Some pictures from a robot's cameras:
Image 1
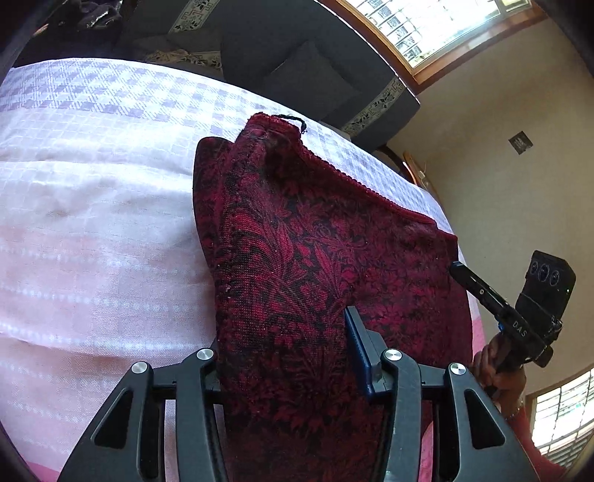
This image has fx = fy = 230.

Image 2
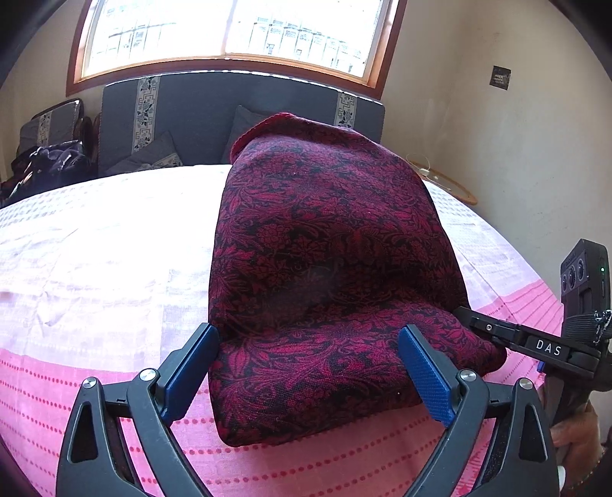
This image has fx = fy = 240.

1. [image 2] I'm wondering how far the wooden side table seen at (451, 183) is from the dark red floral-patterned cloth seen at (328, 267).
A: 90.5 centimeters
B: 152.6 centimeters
B
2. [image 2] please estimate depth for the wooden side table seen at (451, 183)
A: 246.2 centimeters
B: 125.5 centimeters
B
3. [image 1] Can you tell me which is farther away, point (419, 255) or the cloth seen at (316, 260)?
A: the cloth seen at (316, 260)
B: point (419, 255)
B
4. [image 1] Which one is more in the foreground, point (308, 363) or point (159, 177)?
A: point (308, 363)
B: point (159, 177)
A
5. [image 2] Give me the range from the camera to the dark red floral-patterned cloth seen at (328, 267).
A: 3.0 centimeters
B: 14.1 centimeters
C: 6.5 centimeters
B
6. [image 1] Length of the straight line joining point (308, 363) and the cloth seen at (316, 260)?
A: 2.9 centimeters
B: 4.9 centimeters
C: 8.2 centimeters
B
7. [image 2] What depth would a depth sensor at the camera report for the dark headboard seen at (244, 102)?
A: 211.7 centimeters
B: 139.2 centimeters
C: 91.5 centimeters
C
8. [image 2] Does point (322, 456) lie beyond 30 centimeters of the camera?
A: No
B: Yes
A
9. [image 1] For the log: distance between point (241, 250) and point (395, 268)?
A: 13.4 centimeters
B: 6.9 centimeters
A
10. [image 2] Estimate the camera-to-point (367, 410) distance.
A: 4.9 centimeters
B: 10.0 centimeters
B
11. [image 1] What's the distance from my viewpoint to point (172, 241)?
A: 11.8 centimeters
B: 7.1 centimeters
A
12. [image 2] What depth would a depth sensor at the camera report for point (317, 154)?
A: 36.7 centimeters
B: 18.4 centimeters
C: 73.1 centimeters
B
